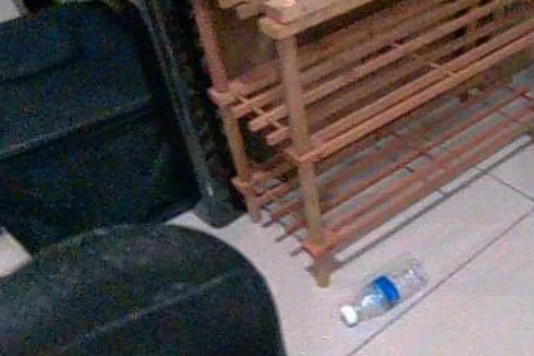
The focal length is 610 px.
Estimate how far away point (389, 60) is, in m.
0.907
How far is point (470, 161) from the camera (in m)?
1.008
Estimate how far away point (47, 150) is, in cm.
88.6
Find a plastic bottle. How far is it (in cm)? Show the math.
Location: (405, 280)
Edge pixels: (342, 319), (422, 268)
Size in the image = sqrt((422 - 342)**2 + (319 - 268)**2) = 95 px
Real size ~ 15.1 cm
Distance from the camera = focal length * real size / size in the image = 610 * 15.1 / 95 = 97.0 cm
